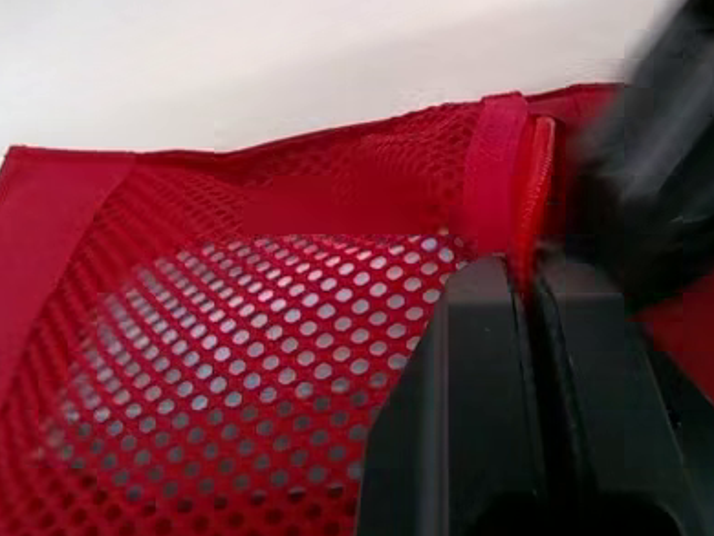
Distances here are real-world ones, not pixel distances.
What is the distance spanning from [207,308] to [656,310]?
8.0 centimetres

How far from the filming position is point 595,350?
66 millimetres

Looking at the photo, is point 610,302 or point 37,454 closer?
point 610,302

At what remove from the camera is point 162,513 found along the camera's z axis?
0.113 meters

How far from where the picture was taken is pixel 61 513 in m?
0.121

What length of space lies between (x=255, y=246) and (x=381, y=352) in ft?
0.141

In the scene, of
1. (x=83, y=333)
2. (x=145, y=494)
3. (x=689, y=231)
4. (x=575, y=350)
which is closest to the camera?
(x=575, y=350)

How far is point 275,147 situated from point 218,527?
105 mm

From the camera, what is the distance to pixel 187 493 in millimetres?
114

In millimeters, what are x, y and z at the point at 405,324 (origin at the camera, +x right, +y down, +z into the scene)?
(8, 9, 117)

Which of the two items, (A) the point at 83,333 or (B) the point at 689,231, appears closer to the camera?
(B) the point at 689,231

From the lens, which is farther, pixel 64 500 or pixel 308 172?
pixel 308 172

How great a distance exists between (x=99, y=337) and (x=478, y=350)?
99 millimetres

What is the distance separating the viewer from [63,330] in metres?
0.154

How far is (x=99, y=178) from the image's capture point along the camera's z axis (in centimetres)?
18.8

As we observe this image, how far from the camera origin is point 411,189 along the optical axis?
13.3 cm

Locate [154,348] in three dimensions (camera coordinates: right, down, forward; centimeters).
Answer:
(-3.6, 1.4, 13.6)

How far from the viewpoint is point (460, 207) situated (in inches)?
4.58

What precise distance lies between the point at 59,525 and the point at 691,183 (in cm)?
10.6

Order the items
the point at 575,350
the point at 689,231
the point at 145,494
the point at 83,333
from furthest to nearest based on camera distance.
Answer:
1. the point at 83,333
2. the point at 145,494
3. the point at 689,231
4. the point at 575,350

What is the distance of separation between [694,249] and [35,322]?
13.3cm

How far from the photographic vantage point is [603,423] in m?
0.060

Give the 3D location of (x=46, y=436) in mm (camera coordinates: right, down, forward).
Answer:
(-53, 29, 136)
